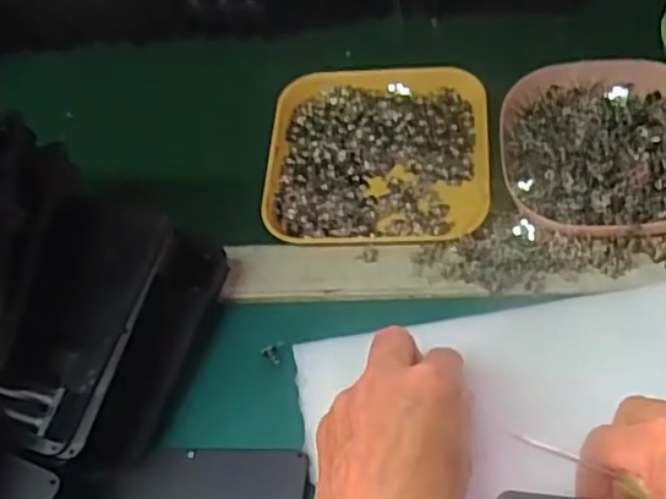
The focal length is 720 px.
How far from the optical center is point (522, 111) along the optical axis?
0.472 meters

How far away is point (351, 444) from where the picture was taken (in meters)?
0.306

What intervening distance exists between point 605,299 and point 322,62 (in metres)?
0.296

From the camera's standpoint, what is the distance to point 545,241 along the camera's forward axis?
0.419 m

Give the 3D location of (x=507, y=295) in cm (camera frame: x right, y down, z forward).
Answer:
(10.4, 2.7, 41.6)

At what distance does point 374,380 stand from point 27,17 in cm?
45.3

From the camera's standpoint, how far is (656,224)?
41.2 centimetres

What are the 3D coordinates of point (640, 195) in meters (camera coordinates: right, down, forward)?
(0.188, -0.034, 0.422)

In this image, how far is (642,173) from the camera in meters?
0.429

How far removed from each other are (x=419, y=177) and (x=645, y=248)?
6.06 inches

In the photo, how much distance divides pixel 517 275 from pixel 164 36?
13.95 inches

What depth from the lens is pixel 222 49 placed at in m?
0.594

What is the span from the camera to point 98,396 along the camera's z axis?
37.3 centimetres

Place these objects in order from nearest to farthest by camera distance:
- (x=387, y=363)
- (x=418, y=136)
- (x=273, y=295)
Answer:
(x=387, y=363) < (x=273, y=295) < (x=418, y=136)

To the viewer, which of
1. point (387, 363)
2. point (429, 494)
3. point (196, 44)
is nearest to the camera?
point (429, 494)

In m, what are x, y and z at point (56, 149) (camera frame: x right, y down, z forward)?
(-0.151, -0.054, 0.424)

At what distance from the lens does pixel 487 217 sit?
1.454 ft

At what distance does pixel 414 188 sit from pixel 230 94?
204mm

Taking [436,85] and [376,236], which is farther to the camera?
[436,85]

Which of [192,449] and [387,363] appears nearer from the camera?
[387,363]

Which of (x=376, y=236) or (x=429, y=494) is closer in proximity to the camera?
(x=429, y=494)

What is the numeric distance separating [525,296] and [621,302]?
0.055 m

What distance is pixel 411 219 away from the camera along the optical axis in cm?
46.2
